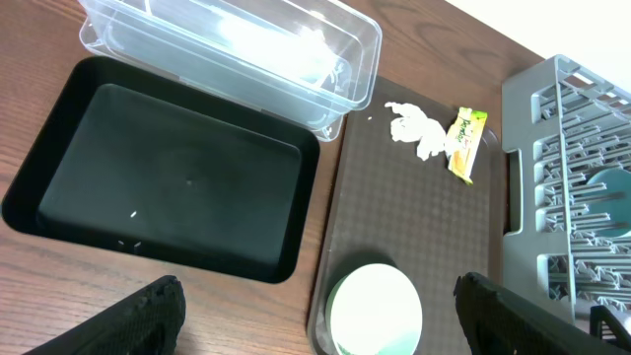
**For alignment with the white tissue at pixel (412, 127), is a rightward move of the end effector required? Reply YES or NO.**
YES

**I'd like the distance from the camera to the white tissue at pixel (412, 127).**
around 0.495 m

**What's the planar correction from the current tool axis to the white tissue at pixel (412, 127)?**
0.146 m to the right, 0.077 m down

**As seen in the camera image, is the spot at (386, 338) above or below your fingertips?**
below

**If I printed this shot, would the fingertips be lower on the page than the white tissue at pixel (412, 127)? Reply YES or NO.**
YES

